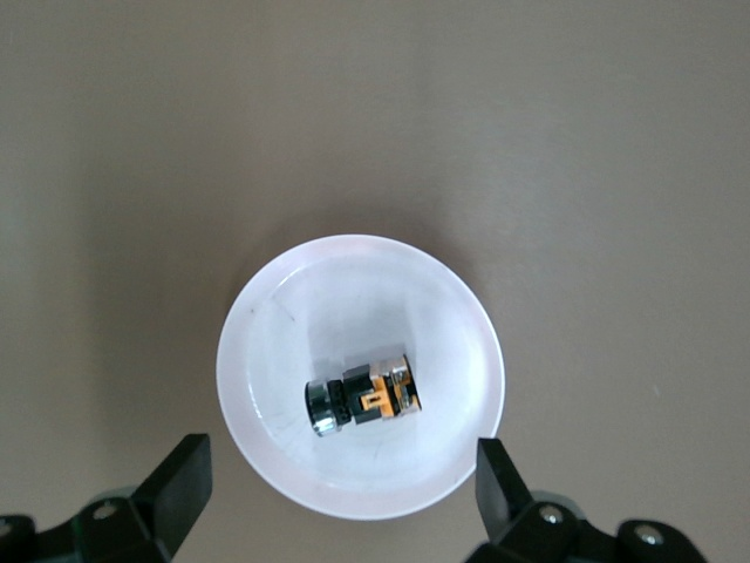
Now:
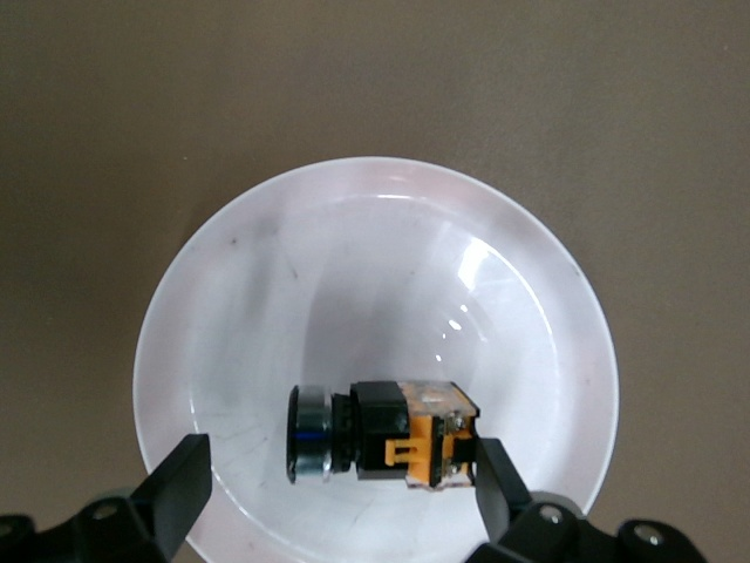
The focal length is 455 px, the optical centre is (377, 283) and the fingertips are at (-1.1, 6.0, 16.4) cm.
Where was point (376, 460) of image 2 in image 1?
[359, 409]
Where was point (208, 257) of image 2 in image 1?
[240, 324]
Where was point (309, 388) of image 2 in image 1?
[315, 382]
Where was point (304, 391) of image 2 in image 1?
[312, 384]
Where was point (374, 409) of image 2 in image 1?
[350, 382]
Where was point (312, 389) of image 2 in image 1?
[316, 382]
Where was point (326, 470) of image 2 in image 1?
[334, 424]
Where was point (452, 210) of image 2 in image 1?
[368, 254]
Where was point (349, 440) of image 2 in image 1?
[342, 403]
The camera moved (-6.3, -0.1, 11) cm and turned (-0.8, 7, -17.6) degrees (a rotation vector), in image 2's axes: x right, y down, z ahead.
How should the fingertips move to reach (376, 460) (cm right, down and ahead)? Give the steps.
In image 1: (359, 409)
Lens distortion: small
Without the rotation = (359, 409) rotated by (0.8, -7, 17.6) degrees = (267, 384)
Disparity in x = 267 - 376 = -109 px
Pixels from centre = 267 - 377 = -110 px
Depth = (focal length · move right - pixels from centre · move ahead) / disparity = (455 · (-6.3) - (-110) · 11) / (-109) = (-2866.5 - (-1210)) / (-109) = -1656.5 / (-109) = 15.2 cm
Right of the camera = (x - centre x) · depth / focal length = (376 - 377) · 15.2 / 455 = 0.0 cm
Down from the camera = (y - centre y) · depth / focal length = (460 - 283) · 15.2 / 455 = 5.9 cm
Offset = (right, down, depth) - fingertips = (0.0, 5.9, 15.2) - (-1.1, 6.0, 16.4) = (1.1, -0.1, -1.2) cm
Would the fingertips close on that exact spot? yes
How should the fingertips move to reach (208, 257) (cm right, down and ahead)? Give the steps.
In image 1: (240, 324)
Lens distortion: small
Without the rotation = (240, 324) rotated by (0.8, -7, 17.6) degrees = (172, 265)
Disparity in x = 172 - 208 = -36 px
Pixels from centre = 172 - 377 = -205 px
Depth = (focal length · move right - pixels from centre · move ahead) / disparity = (455 · (-6.3) - (-205) · 11) / (-36) = (-2866.5 - (-2255)) / (-36) = -611.5 / (-36) = 17.0 cm
Right of the camera = (x - centre x) · depth / focal length = (208 - 377) · 17.0 / 455 = -6.3 cm
Down from the camera = (y - centre y) · depth / focal length = (257 - 283) · 17.0 / 455 = -1.0 cm
Offset = (right, down, depth) - fingertips = (-6.3, -1.0, 17.0) - (-1.1, 6.0, 16.4) = (-5.2, -7.0, 0.6) cm
Would the fingertips close on that exact spot? no
